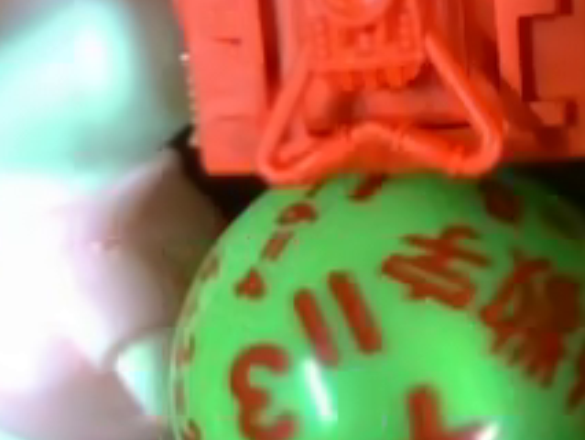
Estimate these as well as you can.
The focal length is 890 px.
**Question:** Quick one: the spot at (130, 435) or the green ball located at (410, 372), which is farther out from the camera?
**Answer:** The spot at (130, 435) is the farther one.

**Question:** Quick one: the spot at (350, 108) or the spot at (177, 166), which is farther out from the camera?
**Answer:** The spot at (177, 166) is the farther one.

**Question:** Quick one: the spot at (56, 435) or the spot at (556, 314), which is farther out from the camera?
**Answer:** The spot at (56, 435) is the farther one.

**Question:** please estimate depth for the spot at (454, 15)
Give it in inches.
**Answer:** Close to 3.4 in.

